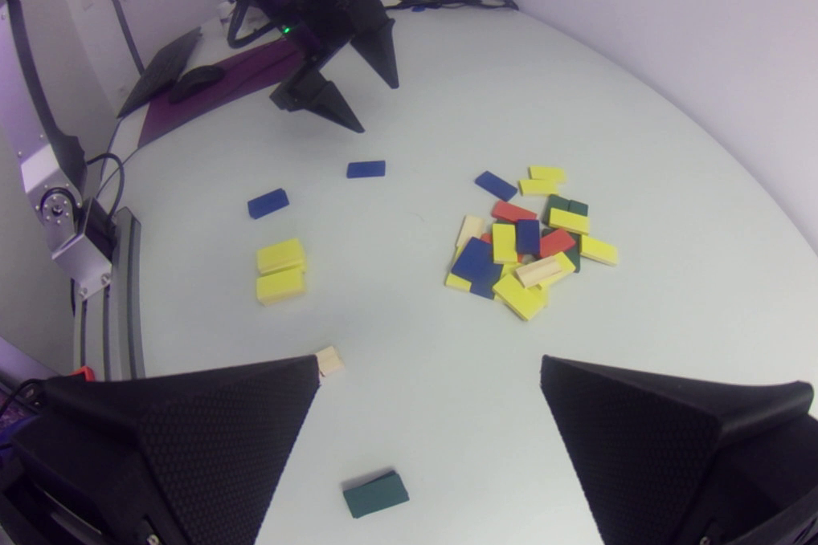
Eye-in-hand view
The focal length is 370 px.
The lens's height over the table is 11 inches.
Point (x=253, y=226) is 0 inches above the table.
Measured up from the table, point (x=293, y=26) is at 7 inches.
